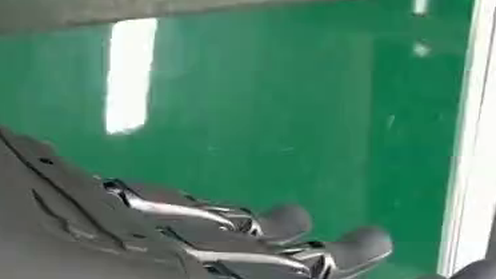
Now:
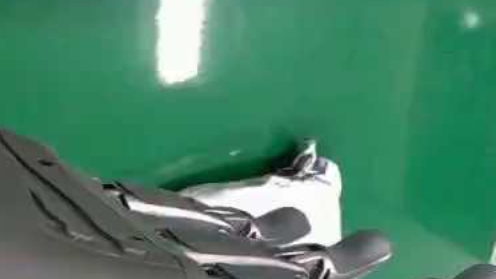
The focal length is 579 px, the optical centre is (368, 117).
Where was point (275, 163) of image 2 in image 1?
hidden
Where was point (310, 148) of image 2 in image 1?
hidden
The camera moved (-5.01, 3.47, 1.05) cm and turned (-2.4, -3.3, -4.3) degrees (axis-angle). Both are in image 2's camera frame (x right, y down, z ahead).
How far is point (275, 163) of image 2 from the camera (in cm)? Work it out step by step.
Match in image 1: hidden, so can't triangulate
Depth ≈ 37.2 cm
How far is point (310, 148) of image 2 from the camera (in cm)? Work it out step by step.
Match in image 1: hidden, so can't triangulate
Depth ≈ 38.0 cm
